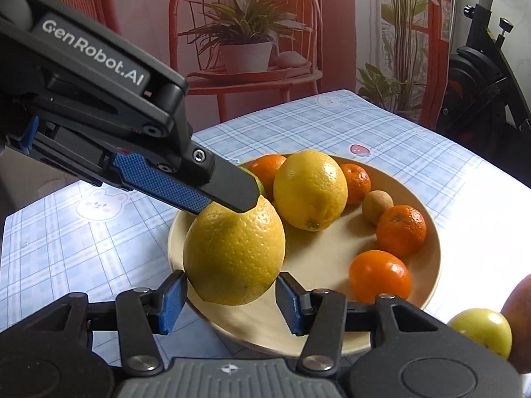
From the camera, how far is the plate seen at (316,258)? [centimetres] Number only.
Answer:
20.4
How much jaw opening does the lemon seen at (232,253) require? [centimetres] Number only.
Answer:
4.7
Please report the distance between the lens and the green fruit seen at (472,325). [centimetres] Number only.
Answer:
10.4
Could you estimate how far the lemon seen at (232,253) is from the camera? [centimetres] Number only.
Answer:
12.3
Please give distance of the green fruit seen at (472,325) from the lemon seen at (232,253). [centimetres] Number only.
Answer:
12.9
